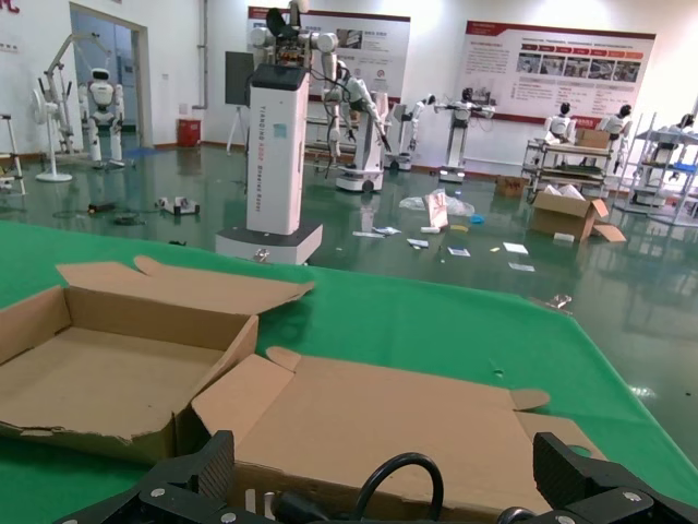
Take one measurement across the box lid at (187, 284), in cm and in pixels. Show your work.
Physical span ≈ 30.8 cm
Edges: (59, 265), (291, 301)
Span in the image = sqrt((291 - 59)^2 + (301 - 265)^2) = 235 px
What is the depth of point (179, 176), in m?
5.438
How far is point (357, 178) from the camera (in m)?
5.630
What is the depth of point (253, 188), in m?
2.570
